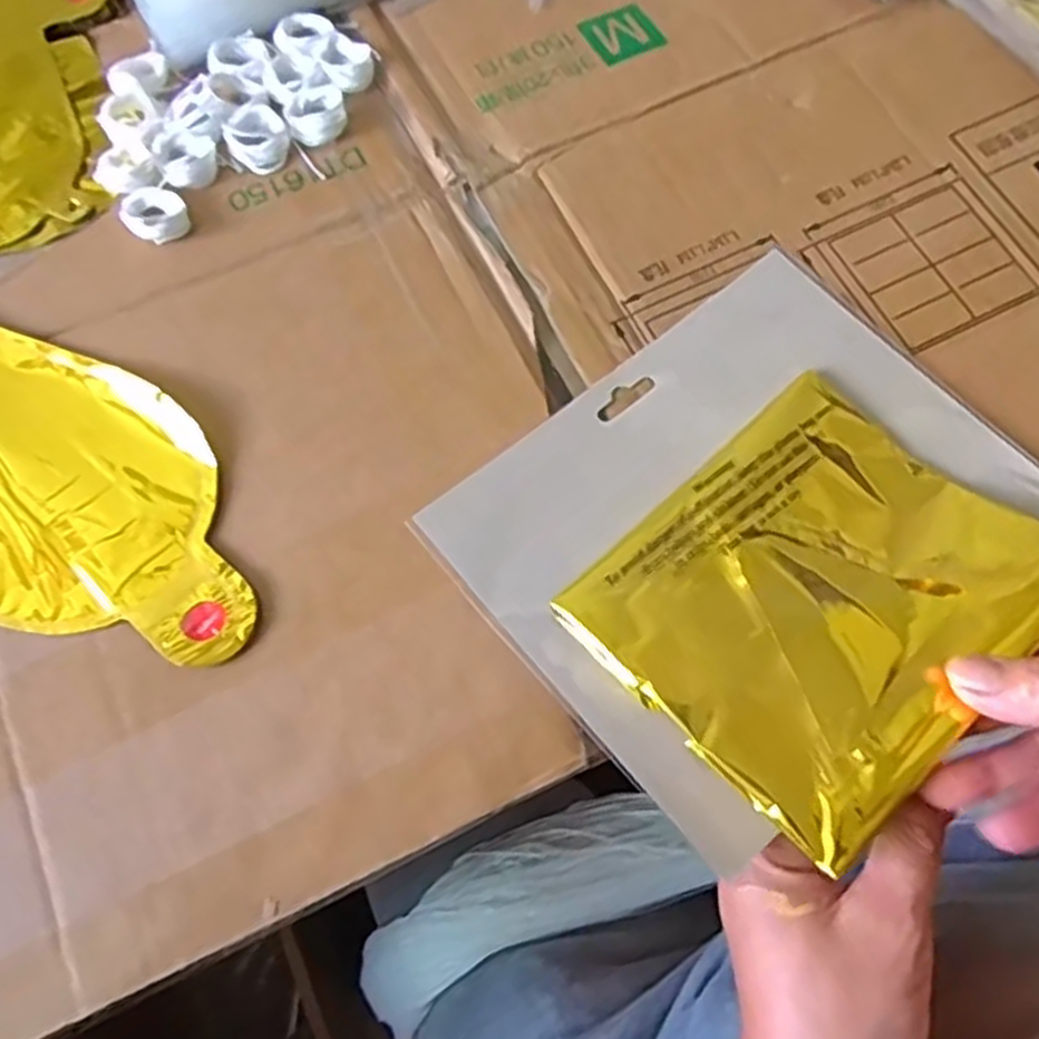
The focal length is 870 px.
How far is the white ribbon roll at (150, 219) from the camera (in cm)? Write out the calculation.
Endpoints: (118, 215), (189, 215)
True size ≈ 3.1 cm
Apparent size = 189 - 118 = 71 px
Depth = focal length * true size / apparent size = 870 * 3.1 / 71 = 38.0 cm
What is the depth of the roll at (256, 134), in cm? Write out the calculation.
Endpoints: (232, 114), (284, 164)
True size ≈ 3.3 cm
Apparent size = sqrt((284 - 232)^2 + (164 - 114)^2) = 72 px
Depth = focal length * true size / apparent size = 870 * 3.3 / 72 = 39.9 cm
